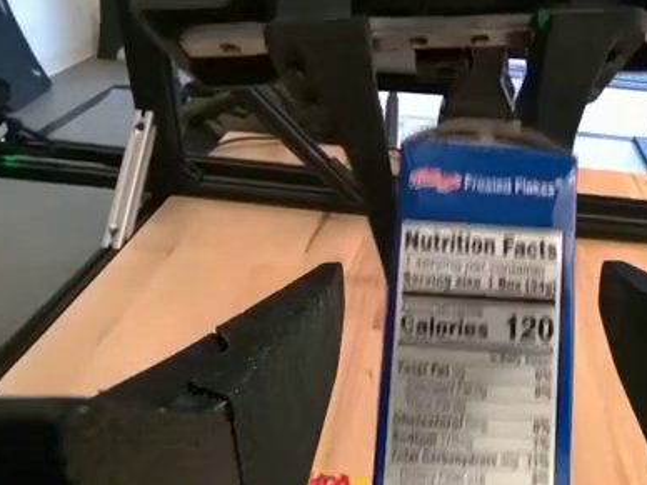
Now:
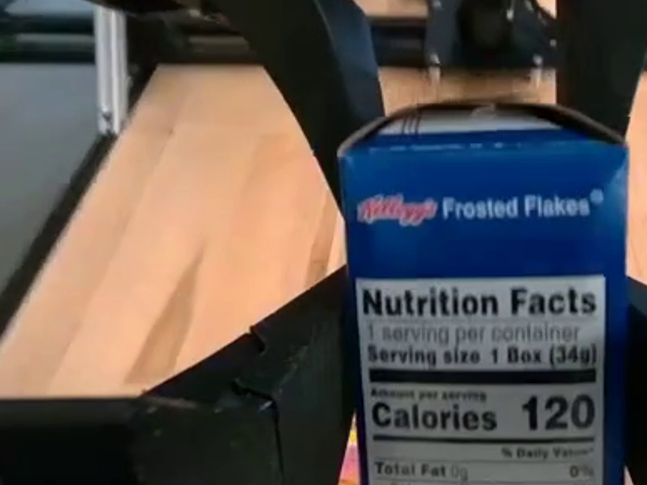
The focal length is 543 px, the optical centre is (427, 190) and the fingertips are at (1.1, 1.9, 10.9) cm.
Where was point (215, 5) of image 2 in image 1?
[303, 66]
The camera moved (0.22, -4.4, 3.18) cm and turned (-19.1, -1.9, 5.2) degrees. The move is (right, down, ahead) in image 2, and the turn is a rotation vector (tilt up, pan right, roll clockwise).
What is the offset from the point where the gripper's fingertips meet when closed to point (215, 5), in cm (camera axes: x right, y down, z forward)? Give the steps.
Same point in image 1: (303, 66)
Lens distortion: small
With the camera's turn undone = (303, 66) rotated by (19.1, 1.9, -5.2) degrees = (284, -133)
Shift in y = -133 − 5 = -138 px
Pixels from centre = -133 − 190 = -323 px
Depth = (focal length × move down − pixels from centre × move ahead) / shift = (543 × (-4.4) − (-323) × 3.18) / (-138) = (-2389.2 − (-1027.14)) / (-138) = -1362.06 / (-138) = 9.9 cm
Right of the camera = (x − centre x) × depth / focal length = (215 − 427) × 9.9 / 543 = -3.9 cm
Down from the camera = (y − centre y) × depth / focal length = (5 − 190) × 9.9 / 543 = -3.4 cm
Offset = (right, down, depth) − fingertips = (-3.9, -3.4, 9.9) − (1.1, 1.9, 10.9) = (-5.0, -5.3, -1.0) cm
If I closed now, would that point be between the fingertips? no
